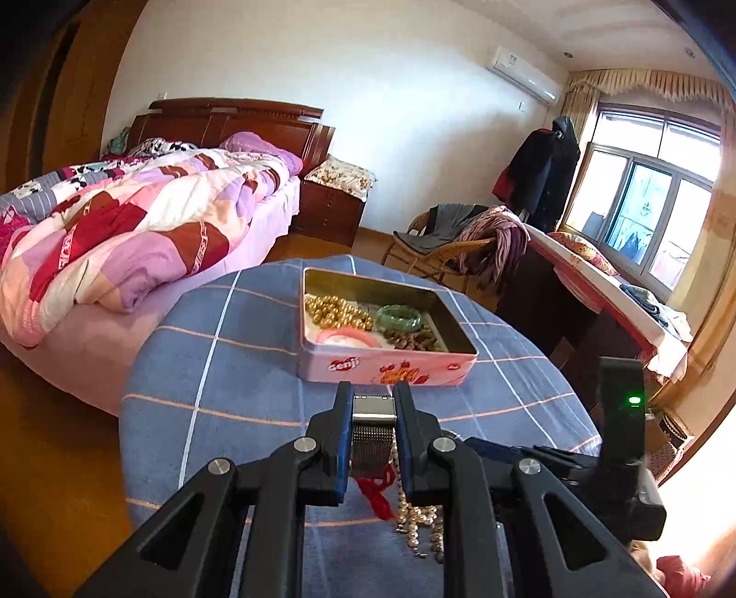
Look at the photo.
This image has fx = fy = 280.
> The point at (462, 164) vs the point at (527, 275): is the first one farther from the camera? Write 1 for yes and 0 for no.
1
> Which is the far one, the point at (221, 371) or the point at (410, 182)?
the point at (410, 182)
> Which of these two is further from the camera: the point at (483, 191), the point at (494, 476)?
the point at (483, 191)
